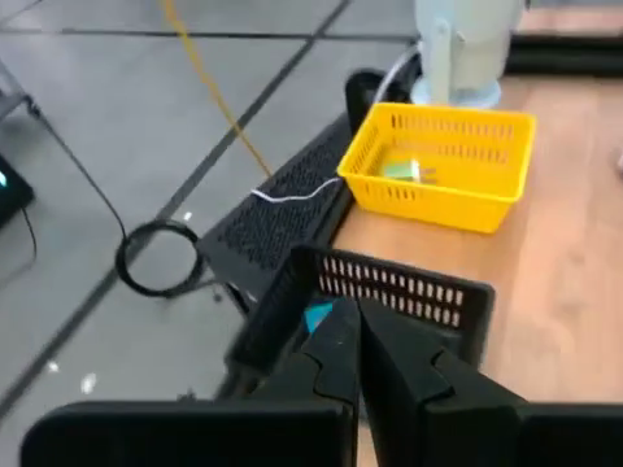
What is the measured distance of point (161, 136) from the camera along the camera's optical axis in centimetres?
219.7

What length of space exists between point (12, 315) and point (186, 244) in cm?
69.3

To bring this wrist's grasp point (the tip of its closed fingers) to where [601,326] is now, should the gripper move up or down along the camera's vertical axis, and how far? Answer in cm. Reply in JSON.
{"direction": "down", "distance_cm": 4.7}

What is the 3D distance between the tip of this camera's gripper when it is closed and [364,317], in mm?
18

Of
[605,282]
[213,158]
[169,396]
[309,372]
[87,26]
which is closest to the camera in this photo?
[309,372]

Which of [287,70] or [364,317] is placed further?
[287,70]

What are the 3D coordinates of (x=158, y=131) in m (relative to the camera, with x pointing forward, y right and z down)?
(2.230, -0.806, -0.539)

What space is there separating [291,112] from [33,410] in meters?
1.609

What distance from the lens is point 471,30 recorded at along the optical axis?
1.306ft

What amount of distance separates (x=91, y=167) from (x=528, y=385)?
7.468 feet

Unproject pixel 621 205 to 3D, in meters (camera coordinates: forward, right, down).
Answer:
(0.362, 0.271, -0.024)

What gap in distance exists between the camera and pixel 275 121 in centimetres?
208.6

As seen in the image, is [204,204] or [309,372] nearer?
[309,372]

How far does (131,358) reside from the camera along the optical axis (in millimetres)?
1336

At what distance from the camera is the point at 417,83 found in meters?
0.504

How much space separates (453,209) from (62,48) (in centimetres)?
390.6

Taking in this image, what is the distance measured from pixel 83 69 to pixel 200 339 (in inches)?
100.88

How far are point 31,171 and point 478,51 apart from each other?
2.427 meters

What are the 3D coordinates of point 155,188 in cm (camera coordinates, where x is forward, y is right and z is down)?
(190.9, -70.8, -20.3)

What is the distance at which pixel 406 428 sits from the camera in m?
0.065

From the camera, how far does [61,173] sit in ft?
7.029

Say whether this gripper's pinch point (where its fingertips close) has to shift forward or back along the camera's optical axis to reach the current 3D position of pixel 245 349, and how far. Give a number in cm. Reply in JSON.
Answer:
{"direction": "forward", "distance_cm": 18.6}

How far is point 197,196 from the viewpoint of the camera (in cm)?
181.3

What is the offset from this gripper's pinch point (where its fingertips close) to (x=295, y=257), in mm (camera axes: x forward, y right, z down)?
(226, -24, -1)

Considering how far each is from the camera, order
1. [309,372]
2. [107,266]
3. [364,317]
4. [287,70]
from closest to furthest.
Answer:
1. [309,372]
2. [364,317]
3. [107,266]
4. [287,70]

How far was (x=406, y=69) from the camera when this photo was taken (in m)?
0.505

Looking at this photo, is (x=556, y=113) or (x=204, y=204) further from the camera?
(x=204, y=204)
